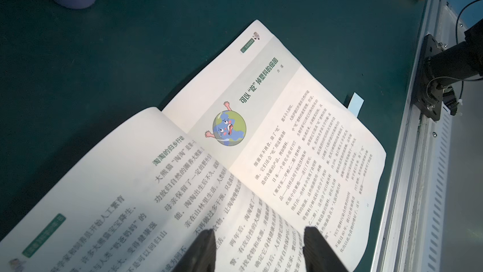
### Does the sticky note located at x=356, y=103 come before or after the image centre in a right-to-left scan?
Before.

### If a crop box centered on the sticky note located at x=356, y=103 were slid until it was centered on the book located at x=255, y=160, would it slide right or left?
Left.

